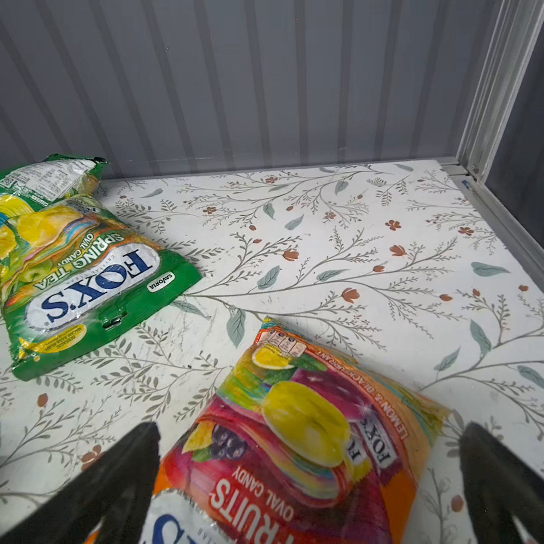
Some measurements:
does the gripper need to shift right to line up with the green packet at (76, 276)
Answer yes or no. no
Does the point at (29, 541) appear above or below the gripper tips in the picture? below
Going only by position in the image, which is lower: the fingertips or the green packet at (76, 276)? the fingertips
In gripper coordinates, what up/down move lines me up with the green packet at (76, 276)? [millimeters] 23 mm down
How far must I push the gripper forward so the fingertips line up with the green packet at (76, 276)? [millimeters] 144 mm
